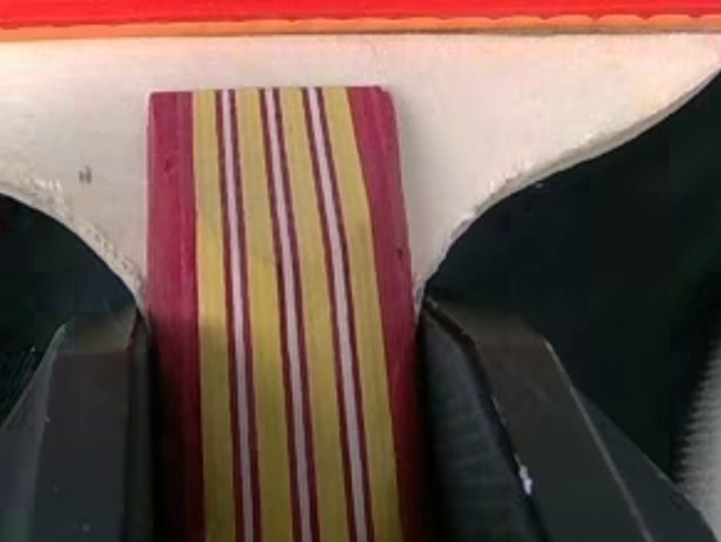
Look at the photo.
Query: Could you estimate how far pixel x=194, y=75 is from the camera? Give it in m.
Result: Approximately 0.102 meters
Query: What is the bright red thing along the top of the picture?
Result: It is a bright red surface with an orange edge, but too little of it shows to say what object it belongs to.
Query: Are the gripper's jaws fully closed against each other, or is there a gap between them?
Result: There is a gap between the jaws, filled by the piece they are closed around.
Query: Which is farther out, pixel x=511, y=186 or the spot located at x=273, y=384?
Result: Pixel x=511, y=186
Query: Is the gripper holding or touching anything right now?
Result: Yes, it has a striped, flat-sided piece between its dark jaws.
